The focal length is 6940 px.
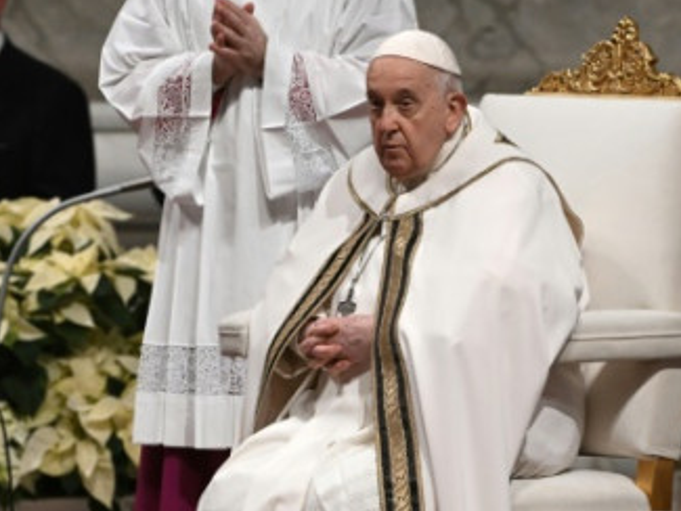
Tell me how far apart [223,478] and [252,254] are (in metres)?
1.74

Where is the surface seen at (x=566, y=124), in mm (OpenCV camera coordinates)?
(496, -287, 15200)

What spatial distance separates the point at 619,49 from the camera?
15356mm

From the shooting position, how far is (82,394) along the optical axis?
60.7 ft

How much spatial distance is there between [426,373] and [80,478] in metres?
5.01

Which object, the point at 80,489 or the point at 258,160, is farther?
the point at 80,489

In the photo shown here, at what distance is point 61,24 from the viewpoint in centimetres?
2199

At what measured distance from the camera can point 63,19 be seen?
2199 centimetres

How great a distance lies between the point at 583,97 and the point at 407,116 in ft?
3.57

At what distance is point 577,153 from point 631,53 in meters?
0.32

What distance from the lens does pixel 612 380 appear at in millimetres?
14632

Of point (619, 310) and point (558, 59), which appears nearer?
point (619, 310)

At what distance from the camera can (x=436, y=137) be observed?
47.2ft

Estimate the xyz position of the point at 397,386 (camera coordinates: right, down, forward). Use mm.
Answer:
(113, 261, 13803)

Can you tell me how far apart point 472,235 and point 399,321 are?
334 millimetres

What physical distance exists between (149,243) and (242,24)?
603cm

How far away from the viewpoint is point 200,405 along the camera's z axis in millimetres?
15512

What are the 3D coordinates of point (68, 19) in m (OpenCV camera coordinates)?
(-0.86, -0.75, 21.98)

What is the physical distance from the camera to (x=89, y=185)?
2017 centimetres

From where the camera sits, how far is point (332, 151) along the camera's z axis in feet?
51.5

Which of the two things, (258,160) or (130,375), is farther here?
(130,375)
